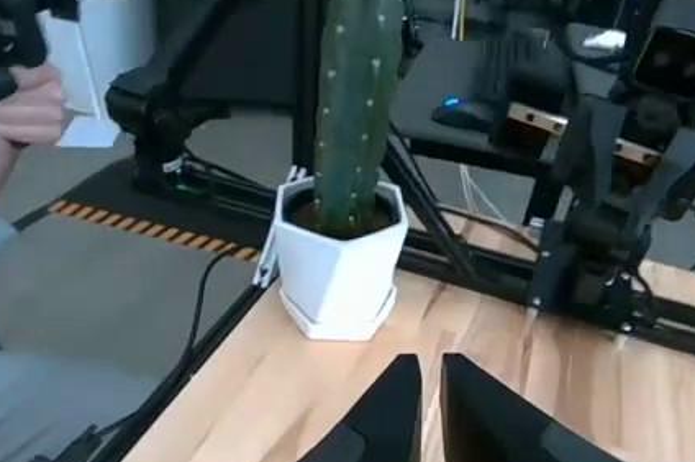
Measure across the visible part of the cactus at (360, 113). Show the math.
Real size ≈ 5.9 cm
Edges: (318, 110), (387, 115)
Size in pixels = √((387 - 318)² + (115 - 110)²) = 69 px
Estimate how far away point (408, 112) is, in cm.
95.8
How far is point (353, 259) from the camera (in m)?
0.506
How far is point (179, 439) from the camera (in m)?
0.472
